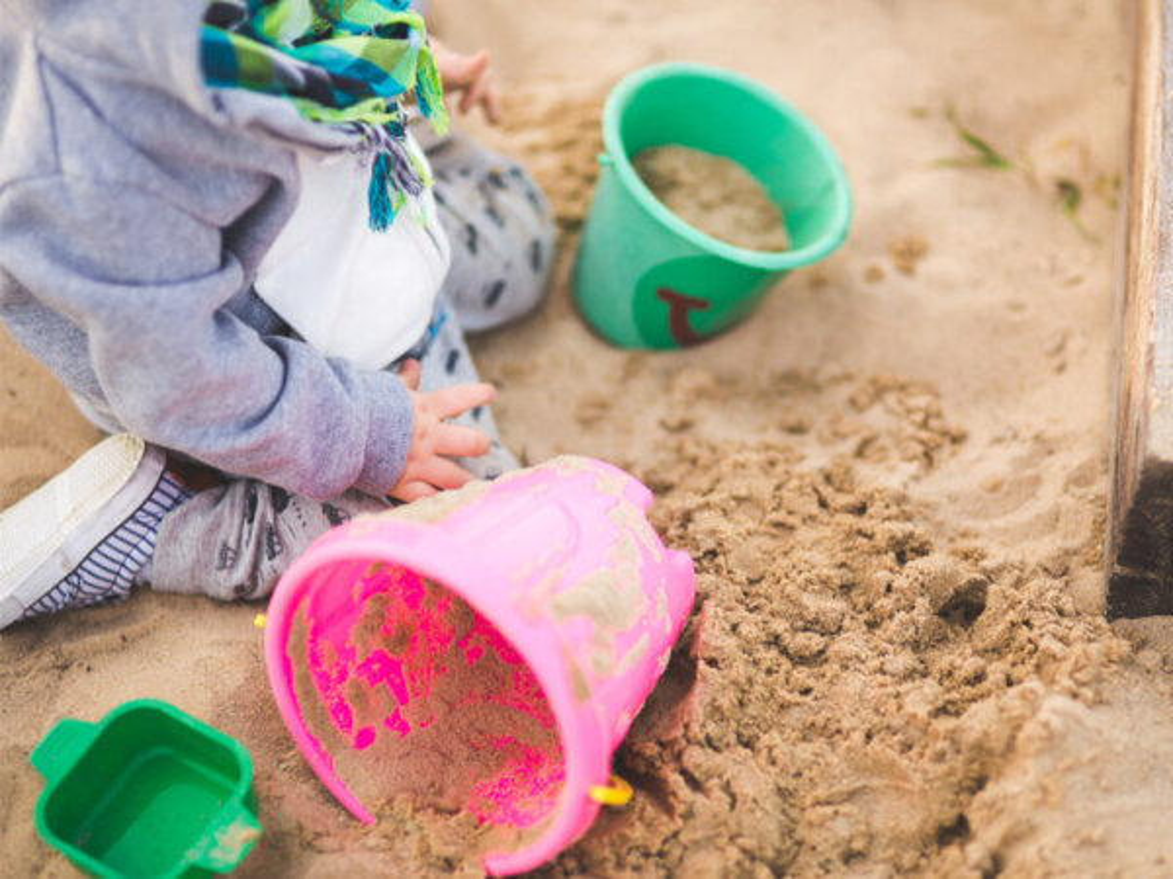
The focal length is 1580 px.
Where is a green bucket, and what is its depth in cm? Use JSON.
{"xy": [675, 254], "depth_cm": 97.9}
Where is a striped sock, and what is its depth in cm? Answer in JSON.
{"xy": [114, 555], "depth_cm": 87.8}
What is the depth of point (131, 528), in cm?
88.1
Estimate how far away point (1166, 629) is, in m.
0.834
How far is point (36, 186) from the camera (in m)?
0.726
